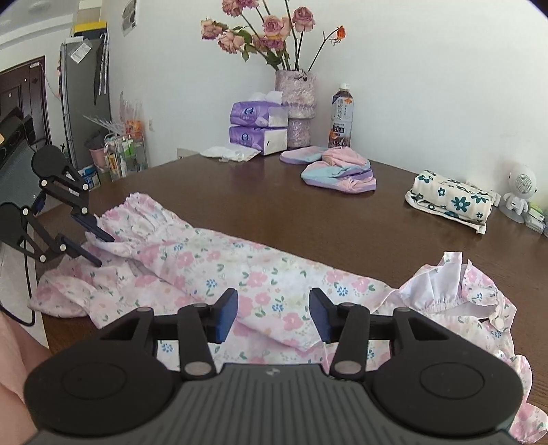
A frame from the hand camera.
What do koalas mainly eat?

Koalas mainly eat eucalyptus leaves.

So how far away from us is point [120, 86] in this picture? Tell me briefly.

The z-distance from the camera to point [120, 86] is 178.2 cm.

closer one? point [338, 142] / point [126, 127]
Answer in a sentence.

In the depth comparison of point [338, 142] and point [126, 127], the closer one is point [338, 142].

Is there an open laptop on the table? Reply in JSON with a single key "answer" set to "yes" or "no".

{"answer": "no"}

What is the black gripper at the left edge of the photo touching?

A pale pink patterned cloth

Checking: how far is the bundled pastel garment @ [337, 171] from my camera right now? Answer in a sentence.

Along the camera's viewing axis, the bundled pastel garment @ [337, 171] is 52.9 cm out.

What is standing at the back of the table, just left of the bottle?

A vase of flowers

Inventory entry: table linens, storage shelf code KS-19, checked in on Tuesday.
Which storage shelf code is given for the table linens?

The storage shelf code for the table linens is KS-19.

